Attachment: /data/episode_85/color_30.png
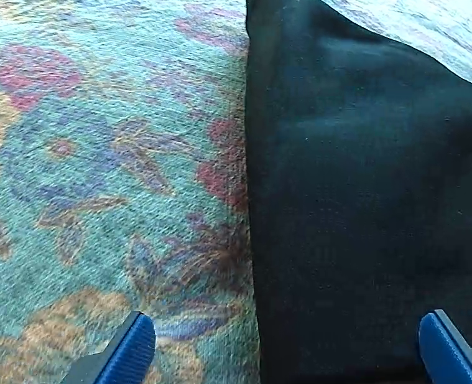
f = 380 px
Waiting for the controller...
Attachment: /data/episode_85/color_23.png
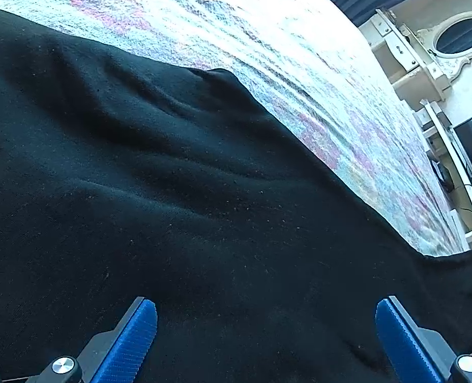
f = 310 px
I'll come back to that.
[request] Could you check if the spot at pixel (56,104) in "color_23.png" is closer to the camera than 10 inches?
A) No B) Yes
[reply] B
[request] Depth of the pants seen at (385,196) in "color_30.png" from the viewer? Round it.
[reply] 6 inches.
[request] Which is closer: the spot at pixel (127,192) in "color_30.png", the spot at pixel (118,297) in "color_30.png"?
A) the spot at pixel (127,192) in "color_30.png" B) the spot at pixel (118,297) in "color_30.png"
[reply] B
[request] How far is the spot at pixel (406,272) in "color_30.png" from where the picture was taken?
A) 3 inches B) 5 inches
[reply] B
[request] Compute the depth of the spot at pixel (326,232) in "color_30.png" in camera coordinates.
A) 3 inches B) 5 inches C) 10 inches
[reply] B
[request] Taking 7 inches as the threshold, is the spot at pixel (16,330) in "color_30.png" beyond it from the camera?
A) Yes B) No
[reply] B
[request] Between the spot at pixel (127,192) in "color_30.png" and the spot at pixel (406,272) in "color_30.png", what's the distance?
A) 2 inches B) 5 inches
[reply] B
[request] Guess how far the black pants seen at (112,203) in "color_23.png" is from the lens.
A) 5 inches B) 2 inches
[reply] A
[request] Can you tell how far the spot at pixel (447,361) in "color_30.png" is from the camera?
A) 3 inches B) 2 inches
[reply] A
